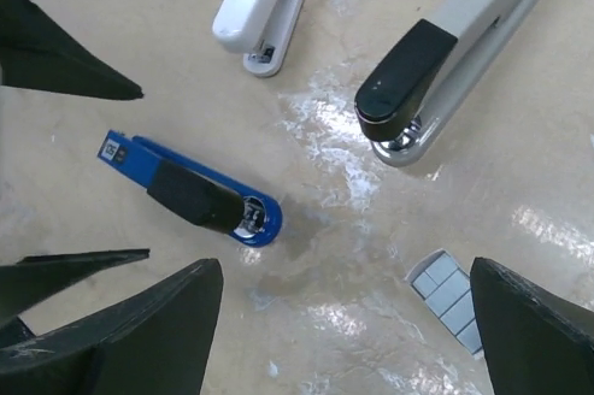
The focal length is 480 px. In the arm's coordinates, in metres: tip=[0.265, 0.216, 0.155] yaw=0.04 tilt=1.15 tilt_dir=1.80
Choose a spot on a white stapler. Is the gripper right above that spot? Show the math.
White stapler: pixel (256, 21)
Spot straight below the gripper: (432, 293)
Offset right in the image ≈ -0.098 m
Offset up in the image ≈ 0.172 m
Image right, in the arm's axes = (cos(yaw), sin(yaw)) = (cos(0.04), sin(0.04)) = (0.999, 0.040)
Image up, in the arm's axes = (-sin(yaw), cos(yaw)) = (-0.040, 0.999)
Move = offset right · image right + offset up · image up = -0.098 · (0.999, 0.040) + 0.172 · (-0.040, 0.999) = (-0.105, 0.168) m
New position = tip + move = (0.265, 0.216) + (-0.105, 0.168) = (0.160, 0.384) m
Length of the move = √((-0.105)² + 0.168²) = 0.198 m
Lined up (within 0.02 m)? 0.198 ≥ 0.02, so no
